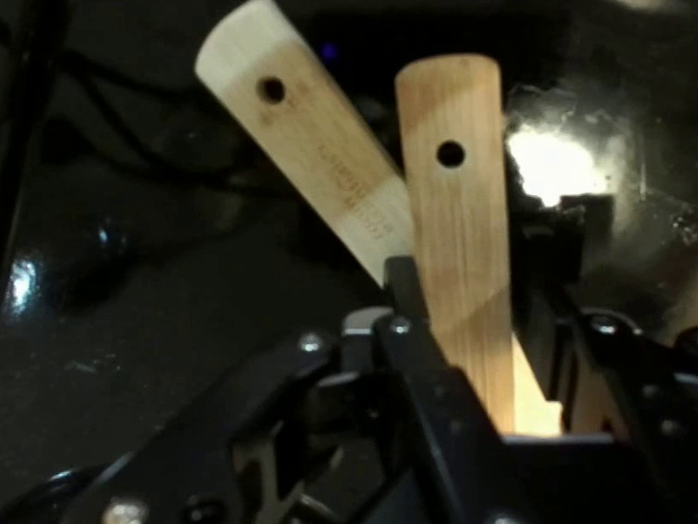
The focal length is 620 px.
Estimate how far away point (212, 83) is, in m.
0.152
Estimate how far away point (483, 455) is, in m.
0.084
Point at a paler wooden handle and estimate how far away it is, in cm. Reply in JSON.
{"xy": [262, 71], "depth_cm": 14.9}
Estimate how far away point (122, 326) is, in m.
0.191
